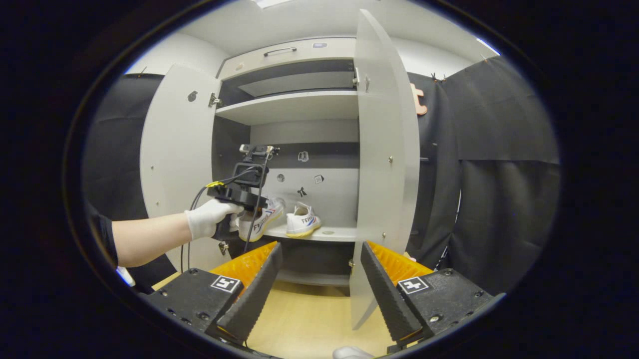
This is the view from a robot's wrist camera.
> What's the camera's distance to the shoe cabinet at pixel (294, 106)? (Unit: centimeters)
roughly 44.9 centimeters
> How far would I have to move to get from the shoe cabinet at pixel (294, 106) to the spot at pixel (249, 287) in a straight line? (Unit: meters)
roughly 0.515 meters
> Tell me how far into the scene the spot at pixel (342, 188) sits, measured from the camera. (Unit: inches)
roughly 24.3 inches
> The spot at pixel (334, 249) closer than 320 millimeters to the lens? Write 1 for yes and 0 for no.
0
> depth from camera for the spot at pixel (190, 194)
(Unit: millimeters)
roughly 331 millimeters
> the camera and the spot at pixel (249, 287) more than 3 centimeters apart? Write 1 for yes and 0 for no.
1
